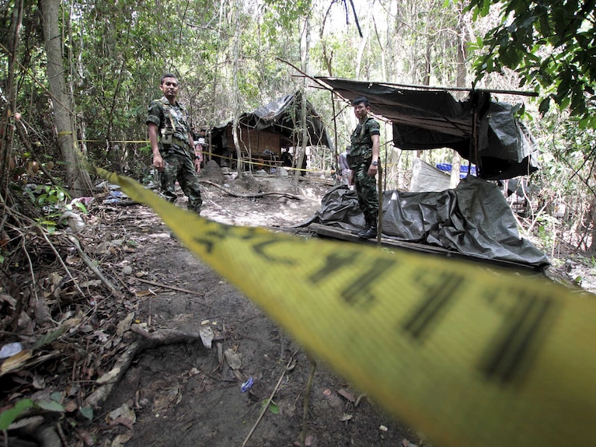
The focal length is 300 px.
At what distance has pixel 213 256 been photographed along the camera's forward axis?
2.61 ft

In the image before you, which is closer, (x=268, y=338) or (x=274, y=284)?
(x=274, y=284)

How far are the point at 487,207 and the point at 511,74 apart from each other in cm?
417

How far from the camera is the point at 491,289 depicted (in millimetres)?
444

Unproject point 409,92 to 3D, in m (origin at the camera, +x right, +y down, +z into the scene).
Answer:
(1.42, -1.67, 3.75)

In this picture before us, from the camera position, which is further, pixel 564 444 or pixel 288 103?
pixel 288 103

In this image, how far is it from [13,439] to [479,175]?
5.34 meters

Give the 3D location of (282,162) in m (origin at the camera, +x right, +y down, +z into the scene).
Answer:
(-0.68, -2.74, 13.52)

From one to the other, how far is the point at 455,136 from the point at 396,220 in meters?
1.88

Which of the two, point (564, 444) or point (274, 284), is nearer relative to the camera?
point (564, 444)

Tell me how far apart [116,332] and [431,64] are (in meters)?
10.2

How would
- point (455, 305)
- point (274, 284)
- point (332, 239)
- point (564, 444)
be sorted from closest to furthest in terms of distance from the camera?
point (564, 444)
point (455, 305)
point (274, 284)
point (332, 239)

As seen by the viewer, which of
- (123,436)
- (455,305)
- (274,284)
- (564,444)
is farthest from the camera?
(123,436)

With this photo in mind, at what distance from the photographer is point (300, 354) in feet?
7.07

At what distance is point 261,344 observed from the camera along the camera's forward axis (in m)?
2.22

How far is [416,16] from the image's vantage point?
796cm

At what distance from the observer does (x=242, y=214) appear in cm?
624

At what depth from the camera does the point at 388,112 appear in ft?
16.3

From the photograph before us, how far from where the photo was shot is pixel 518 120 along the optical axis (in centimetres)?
364

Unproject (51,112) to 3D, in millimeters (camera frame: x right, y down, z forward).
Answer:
(-3526, -1593, 4376)

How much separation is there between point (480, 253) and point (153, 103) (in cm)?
457

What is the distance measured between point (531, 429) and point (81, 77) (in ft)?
22.8

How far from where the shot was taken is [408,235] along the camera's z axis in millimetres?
4465
